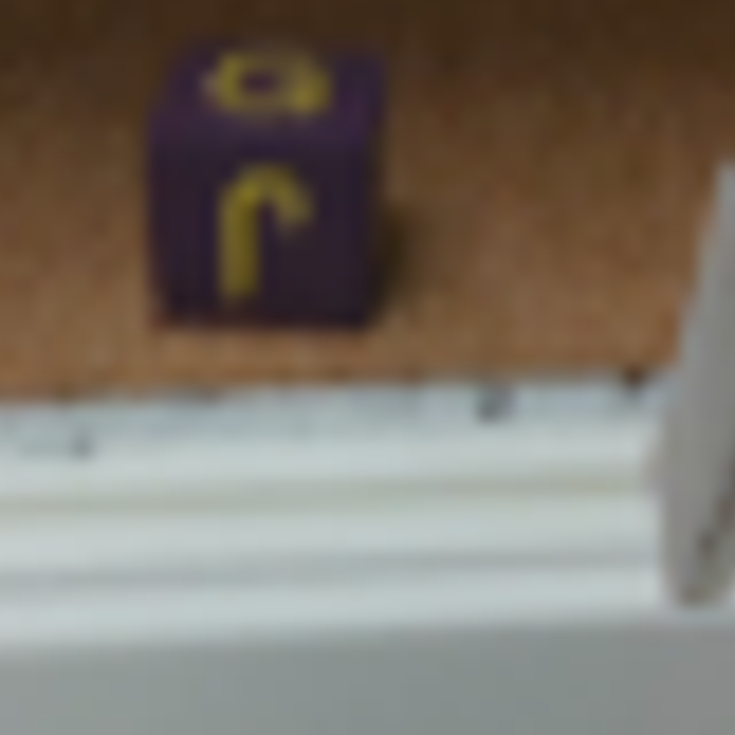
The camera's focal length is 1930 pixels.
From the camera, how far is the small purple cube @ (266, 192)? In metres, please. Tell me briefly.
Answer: 0.278 metres or so.
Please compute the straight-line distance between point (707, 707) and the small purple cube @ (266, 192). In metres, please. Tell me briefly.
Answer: Straight line: 0.097 metres.
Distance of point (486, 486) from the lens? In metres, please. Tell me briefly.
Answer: Around 0.273 metres.
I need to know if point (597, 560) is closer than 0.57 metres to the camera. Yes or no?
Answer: yes
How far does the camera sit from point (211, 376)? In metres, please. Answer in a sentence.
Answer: It's 0.288 metres away.
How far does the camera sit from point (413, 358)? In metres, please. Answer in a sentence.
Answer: I'd estimate 0.290 metres.
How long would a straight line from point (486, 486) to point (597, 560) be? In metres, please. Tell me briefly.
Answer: Just about 0.019 metres.
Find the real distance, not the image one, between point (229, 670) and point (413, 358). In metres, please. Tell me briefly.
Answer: 0.056 metres
